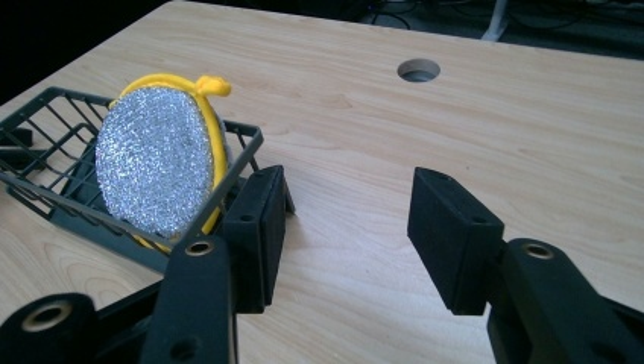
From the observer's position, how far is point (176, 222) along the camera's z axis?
0.207 m

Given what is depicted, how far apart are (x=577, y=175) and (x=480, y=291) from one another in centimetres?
26.5

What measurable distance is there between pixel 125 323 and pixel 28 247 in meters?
0.354

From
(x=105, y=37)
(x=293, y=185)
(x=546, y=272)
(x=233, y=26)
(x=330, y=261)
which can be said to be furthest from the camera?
(x=105, y=37)

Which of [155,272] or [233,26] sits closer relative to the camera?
[155,272]

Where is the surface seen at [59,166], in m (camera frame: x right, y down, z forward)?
(-0.311, -0.019, 0.390)

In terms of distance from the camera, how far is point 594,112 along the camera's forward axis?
0.312 meters

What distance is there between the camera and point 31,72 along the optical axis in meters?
0.630

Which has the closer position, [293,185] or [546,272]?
[546,272]

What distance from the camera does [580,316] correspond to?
0.169 ft

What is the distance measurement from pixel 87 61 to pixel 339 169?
50.8 cm

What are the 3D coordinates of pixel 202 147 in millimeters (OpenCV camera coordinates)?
(-71, -20, 196)

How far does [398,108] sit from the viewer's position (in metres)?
0.357

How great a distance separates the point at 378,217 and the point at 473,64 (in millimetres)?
238

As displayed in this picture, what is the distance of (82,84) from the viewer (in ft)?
1.646

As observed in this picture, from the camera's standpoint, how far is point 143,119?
0.214 meters

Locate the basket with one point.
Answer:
(46, 129)

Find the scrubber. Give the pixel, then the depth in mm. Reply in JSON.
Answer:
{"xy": [155, 163], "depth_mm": 212}

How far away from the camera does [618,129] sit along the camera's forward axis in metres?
0.295
